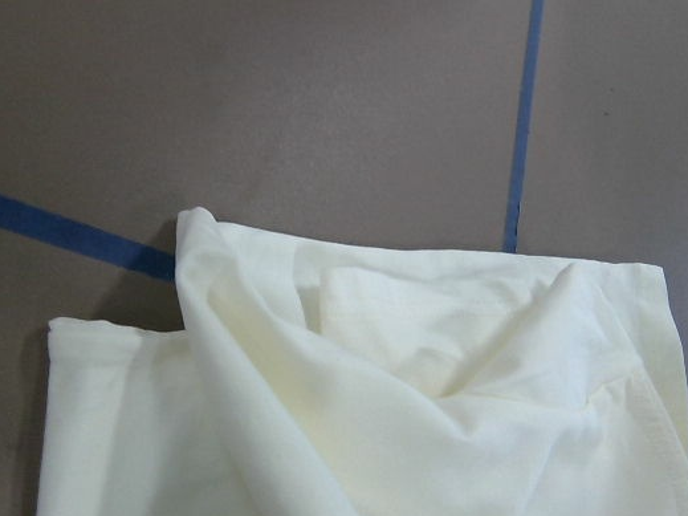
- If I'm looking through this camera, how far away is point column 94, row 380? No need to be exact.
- ~19 cm
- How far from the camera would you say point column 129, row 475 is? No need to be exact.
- ~19 cm
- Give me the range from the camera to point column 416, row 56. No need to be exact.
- ~30 cm
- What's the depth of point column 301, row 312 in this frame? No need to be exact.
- ~23 cm
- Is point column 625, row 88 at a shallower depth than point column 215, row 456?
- No
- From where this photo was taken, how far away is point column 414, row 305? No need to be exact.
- ~26 cm
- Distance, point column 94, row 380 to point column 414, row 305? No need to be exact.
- ~13 cm
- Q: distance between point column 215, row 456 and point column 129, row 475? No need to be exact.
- ~3 cm
